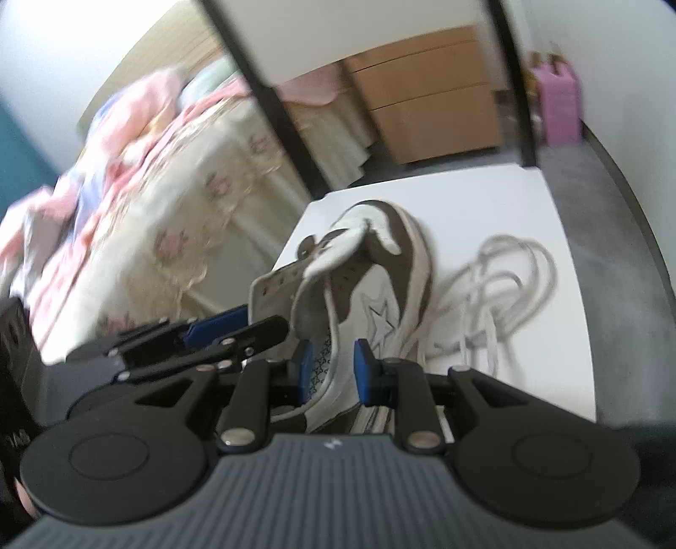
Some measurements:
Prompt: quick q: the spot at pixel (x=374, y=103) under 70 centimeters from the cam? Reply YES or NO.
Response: NO.

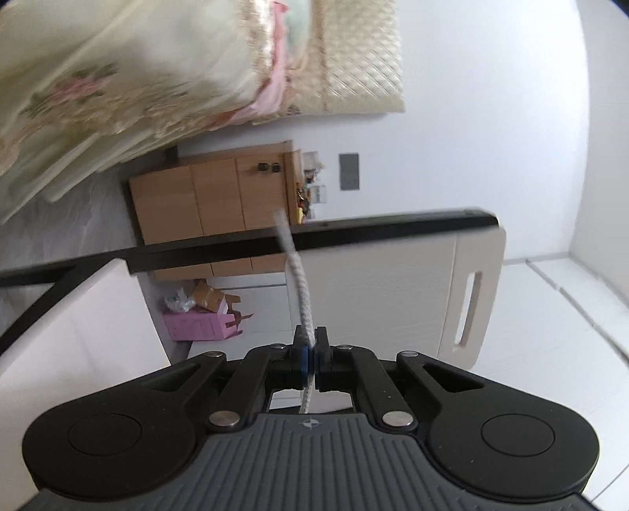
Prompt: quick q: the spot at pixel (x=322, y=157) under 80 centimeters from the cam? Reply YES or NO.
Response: NO.

